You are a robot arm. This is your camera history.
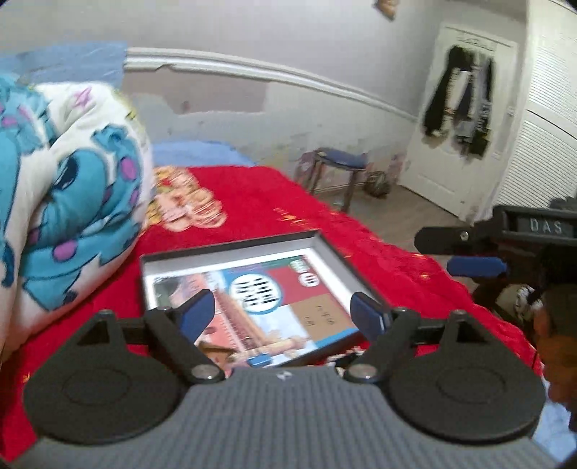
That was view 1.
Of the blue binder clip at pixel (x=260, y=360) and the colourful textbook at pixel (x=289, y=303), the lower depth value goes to the blue binder clip.
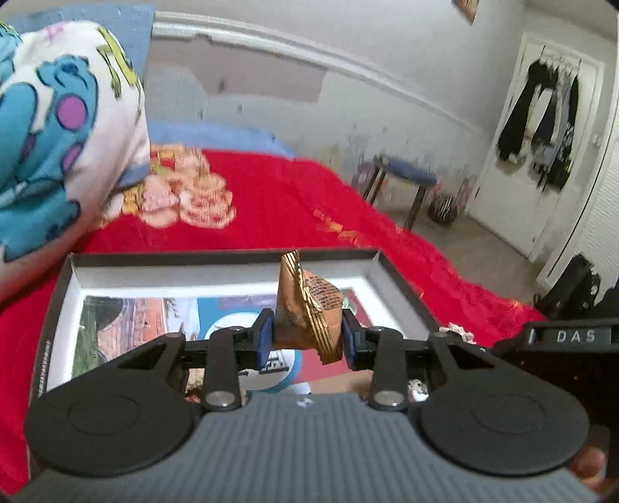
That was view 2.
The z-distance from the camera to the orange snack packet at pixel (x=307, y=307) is 125 millimetres.
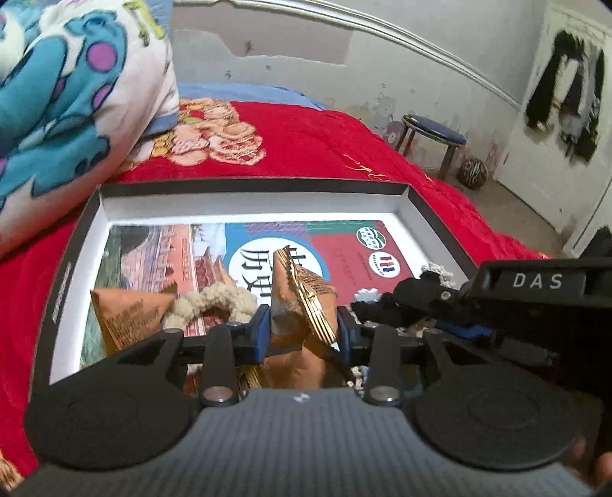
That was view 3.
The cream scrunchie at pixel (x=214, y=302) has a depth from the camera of 172 millimetres.
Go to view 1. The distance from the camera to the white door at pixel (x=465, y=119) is 2038 millimetres.
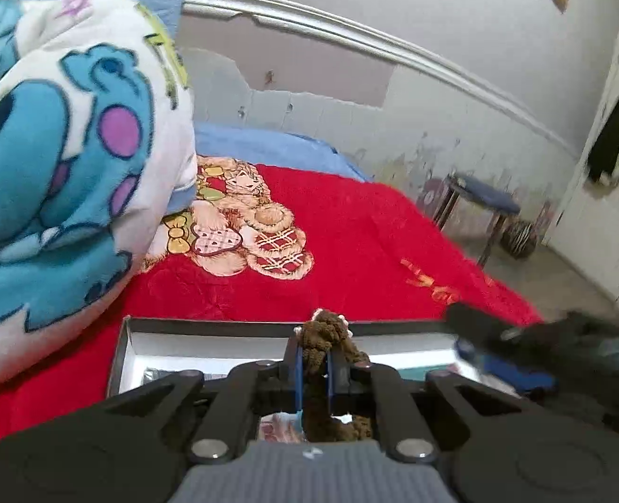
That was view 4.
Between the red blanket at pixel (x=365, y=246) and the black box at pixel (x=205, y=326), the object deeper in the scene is the red blanket.
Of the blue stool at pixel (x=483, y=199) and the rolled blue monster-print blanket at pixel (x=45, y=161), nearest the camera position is the rolled blue monster-print blanket.
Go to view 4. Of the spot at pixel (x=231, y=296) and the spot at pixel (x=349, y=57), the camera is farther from the spot at pixel (x=349, y=57).
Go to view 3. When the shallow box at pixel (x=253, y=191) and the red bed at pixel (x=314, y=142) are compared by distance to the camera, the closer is the shallow box.
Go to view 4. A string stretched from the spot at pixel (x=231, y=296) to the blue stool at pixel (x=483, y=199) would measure 1003 millimetres.
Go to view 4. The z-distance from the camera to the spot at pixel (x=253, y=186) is 505 millimetres.
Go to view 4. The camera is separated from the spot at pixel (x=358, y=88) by 1070 millimetres.
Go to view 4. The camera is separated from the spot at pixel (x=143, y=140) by 212 millimetres.
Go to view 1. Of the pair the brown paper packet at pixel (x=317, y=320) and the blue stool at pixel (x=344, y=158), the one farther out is the blue stool.
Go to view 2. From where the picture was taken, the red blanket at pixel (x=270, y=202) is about 442 millimetres away.
